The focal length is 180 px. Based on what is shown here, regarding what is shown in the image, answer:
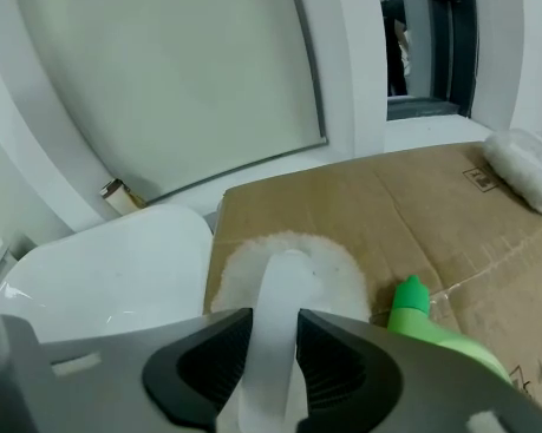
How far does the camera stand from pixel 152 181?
609mm

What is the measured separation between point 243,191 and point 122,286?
0.495 m

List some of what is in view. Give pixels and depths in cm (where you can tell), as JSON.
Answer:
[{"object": "flattened cardboard", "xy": [428, 209], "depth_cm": 18.8}, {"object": "green bottle", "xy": [411, 316], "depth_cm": 10.6}, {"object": "white bathtub", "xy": [110, 273]}]

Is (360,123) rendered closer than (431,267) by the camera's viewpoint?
No

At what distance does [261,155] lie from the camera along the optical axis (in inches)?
23.37

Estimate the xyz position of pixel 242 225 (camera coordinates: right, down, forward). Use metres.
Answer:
(-0.040, 0.013, 0.251)

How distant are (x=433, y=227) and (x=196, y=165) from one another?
2.142 ft

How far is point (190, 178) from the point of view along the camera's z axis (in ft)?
2.053

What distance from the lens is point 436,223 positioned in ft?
0.564

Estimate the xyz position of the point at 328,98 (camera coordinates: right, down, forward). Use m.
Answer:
(0.159, -0.331, 0.436)

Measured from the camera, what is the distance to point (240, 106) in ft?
1.576

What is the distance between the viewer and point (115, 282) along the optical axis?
432mm

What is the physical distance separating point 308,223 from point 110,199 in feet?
2.191

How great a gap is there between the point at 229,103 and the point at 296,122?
21.2 cm

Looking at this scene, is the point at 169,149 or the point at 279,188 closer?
the point at 279,188

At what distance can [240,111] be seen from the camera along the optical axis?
1.608 ft

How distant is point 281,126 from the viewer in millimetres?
533
